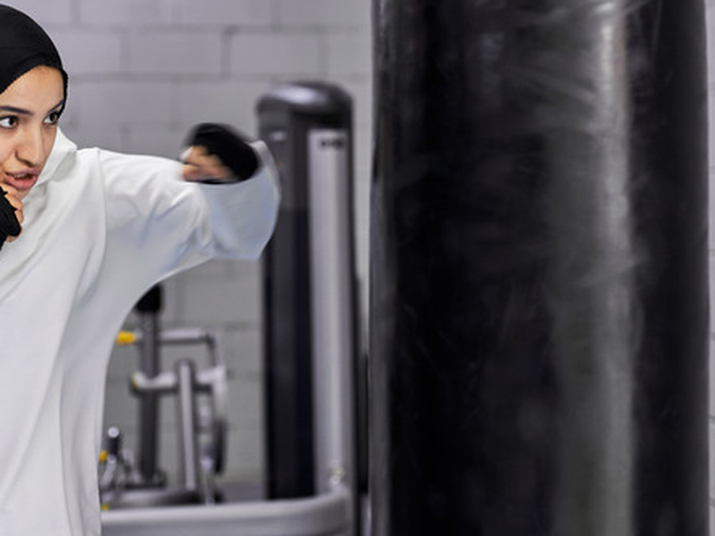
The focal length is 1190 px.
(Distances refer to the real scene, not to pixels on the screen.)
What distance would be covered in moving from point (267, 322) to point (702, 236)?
5.80 ft

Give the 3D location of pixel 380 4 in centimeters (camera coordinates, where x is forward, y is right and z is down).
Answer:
(108, 2, -24)

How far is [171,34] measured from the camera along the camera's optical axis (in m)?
4.37

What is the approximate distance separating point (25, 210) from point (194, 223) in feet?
0.54

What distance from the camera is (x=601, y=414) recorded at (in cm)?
100

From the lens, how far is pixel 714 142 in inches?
84.4

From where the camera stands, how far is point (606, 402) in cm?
100

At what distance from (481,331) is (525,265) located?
0.22ft

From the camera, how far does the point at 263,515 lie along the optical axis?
7.57ft

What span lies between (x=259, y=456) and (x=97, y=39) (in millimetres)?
1674

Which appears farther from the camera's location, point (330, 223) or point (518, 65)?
point (330, 223)

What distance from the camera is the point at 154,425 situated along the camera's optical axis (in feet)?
10.4

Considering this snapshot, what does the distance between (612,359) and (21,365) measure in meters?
0.52

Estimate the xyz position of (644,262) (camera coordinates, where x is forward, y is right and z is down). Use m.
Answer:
(1.00, 0.24, 0.00)

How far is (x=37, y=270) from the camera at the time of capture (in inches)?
42.0

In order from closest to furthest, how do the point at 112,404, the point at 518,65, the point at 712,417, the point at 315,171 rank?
the point at 518,65 → the point at 712,417 → the point at 315,171 → the point at 112,404

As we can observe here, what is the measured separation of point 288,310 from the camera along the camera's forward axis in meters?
2.66

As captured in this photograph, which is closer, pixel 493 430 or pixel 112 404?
pixel 493 430

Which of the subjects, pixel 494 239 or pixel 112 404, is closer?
pixel 494 239

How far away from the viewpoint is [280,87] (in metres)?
2.69

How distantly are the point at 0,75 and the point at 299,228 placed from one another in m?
1.66

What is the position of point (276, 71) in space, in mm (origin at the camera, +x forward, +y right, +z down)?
(4479, -304, -739)

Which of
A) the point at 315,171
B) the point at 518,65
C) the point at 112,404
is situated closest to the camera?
the point at 518,65
